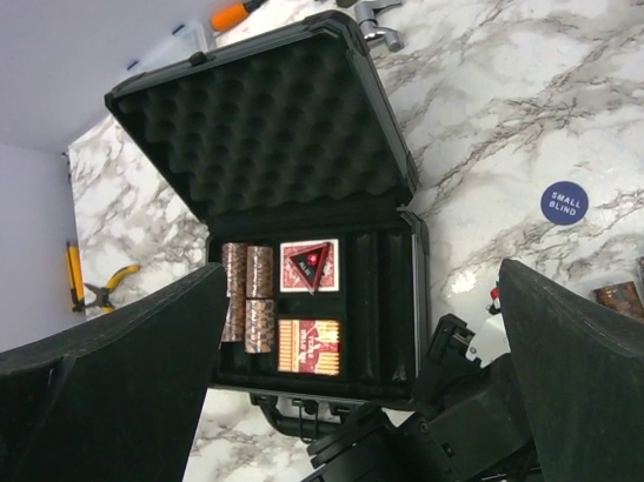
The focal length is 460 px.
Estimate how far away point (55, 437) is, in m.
0.070
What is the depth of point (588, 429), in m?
0.085
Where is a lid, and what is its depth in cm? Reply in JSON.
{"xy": [271, 121], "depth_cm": 50.6}
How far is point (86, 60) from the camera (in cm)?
76.6
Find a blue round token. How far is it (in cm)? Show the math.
Position in the image: (563, 199)
Edges: (564, 181), (564, 225)
Apparent size = 225 - 181 = 44 px
Actual size ≈ 4.7 cm
Distance from the camera = focal length · actual size / apparent size = 460 · 4.7 / 44 = 49.1 cm
